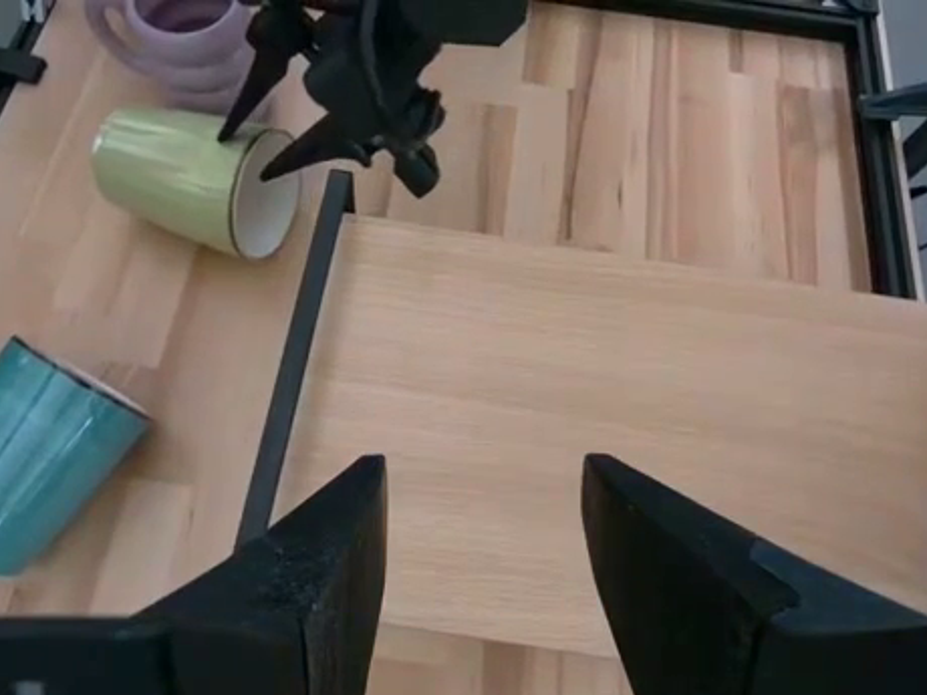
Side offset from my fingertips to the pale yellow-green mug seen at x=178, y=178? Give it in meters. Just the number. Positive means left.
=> 0.179
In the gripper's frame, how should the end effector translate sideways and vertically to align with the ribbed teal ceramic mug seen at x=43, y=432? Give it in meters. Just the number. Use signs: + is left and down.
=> (0.224, 0.104)
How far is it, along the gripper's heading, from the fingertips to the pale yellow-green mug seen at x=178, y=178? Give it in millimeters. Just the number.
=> 351
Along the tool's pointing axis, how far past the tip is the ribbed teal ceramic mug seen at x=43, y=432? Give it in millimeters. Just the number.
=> 225
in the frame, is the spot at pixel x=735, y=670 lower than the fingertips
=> yes
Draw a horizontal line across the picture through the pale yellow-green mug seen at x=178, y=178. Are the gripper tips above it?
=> no
